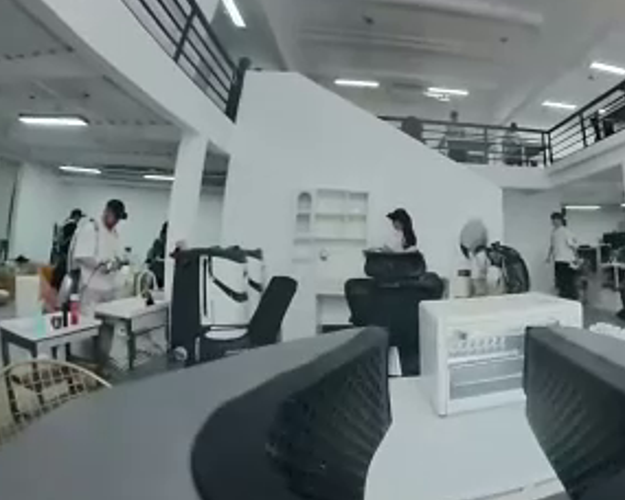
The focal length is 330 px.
The camera sees the toaster oven @ column 501, row 354 at a depth of 2.6 feet.
The depth of the spot at column 213, row 303 is 11.8 feet.
The depth at the spot at column 419, row 161 is 14.9 feet.
The vector from the toaster oven @ column 501, row 354 to the spot at column 419, row 161 has a length of 13.8 feet.
The segment joining the spot at column 325, row 108 and the spot at column 222, row 23 has a length of 13.7 feet.
The spot at column 461, row 248 appears at a camera distance of 15.0 feet.
Of the spot at column 457, row 378 and the spot at column 222, row 23, the one in front from the camera's view is the spot at column 457, row 378.
